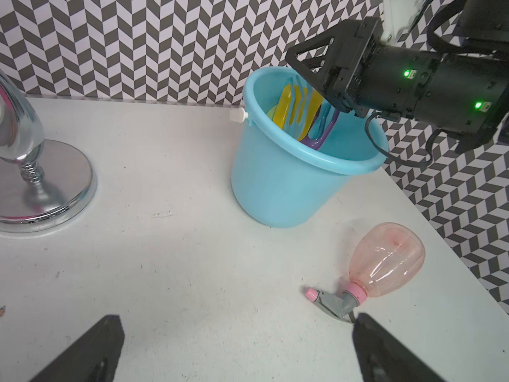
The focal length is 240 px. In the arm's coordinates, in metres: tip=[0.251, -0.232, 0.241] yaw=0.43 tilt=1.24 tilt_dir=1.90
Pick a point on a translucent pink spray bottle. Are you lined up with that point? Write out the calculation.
Translucent pink spray bottle: at (386, 262)
Spot straight below the gripper: (162, 381)
Gap right in the picture ≈ 0.312 m
Gap up in the picture ≈ 0.135 m
Picture right, in the arm's axes = (cos(yaw), sin(yaw)) = (cos(0.43), sin(0.43)) = (0.909, 0.417)
Picture up, in the arm's axes = (-sin(yaw), cos(yaw)) = (-0.417, 0.909)
Move = gap right · picture right + gap up · picture up = 0.312 · (0.909, 0.417) + 0.135 · (-0.417, 0.909) = (0.227, 0.253) m
New position = tip + move = (0.251, -0.232) + (0.227, 0.253) = (0.478, 0.021) m
Distance to move = √(0.227² + 0.253²) = 0.340 m
Lined up (within 0.02 m)? 0.340 ≥ 0.02, so no
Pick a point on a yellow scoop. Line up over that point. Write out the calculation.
Yellow scoop: at (284, 106)
Spot straight below the gripper: (162, 381)
Gap right in the picture ≈ 0.138 m
Gap up in the picture ≈ 0.336 m
Picture right, in the arm's axes = (cos(yaw), sin(yaw)) = (cos(0.43), sin(0.43)) = (0.909, 0.417)
Picture up, in the arm's axes = (-sin(yaw), cos(yaw)) = (-0.417, 0.909)
Move = gap right · picture right + gap up · picture up = 0.138 · (0.909, 0.417) + 0.336 · (-0.417, 0.909) = (-0.015, 0.363) m
New position = tip + move = (0.251, -0.232) + (-0.015, 0.363) = (0.236, 0.131) m
Distance to move = √((-0.015)² + 0.363²) = 0.363 m
Lined up already (within 0.02 m)? 0.363 ≥ 0.02, so no
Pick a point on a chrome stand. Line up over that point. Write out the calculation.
Chrome stand: at (30, 193)
Spot straight below the gripper: (162, 381)
Gap right in the picture ≈ -0.206 m
Gap up in the picture ≈ 0.178 m
Picture right, in the arm's axes = (cos(yaw), sin(yaw)) = (cos(0.43), sin(0.43)) = (0.909, 0.417)
Picture up, in the arm's axes = (-sin(yaw), cos(yaw)) = (-0.417, 0.909)
Move = gap right · picture right + gap up · picture up = -0.206 · (0.909, 0.417) + 0.178 · (-0.417, 0.909) = (-0.261, 0.076) m
New position = tip + move = (0.251, -0.232) + (-0.261, 0.076) = (-0.010, -0.156) m
Distance to move = √((-0.261)² + 0.076²) = 0.272 m
Lined up already (within 0.02 m)? 0.272 ≥ 0.02, so no
